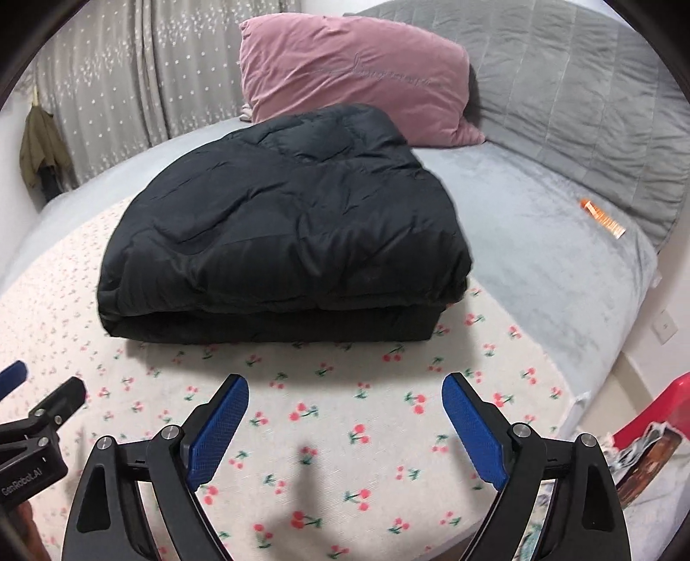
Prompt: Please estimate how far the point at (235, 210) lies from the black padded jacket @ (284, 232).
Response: 4.9 cm

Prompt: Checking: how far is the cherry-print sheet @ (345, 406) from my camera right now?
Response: 18.5 cm

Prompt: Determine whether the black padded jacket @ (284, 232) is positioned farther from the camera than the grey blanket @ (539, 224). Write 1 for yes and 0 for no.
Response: 0

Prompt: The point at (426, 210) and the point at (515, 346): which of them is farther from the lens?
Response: The point at (515, 346)

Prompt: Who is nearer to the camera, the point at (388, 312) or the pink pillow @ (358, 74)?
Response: The point at (388, 312)

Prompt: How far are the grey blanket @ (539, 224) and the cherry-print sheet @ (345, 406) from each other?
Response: 40.8 cm

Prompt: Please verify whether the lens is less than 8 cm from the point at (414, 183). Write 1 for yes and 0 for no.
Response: 0

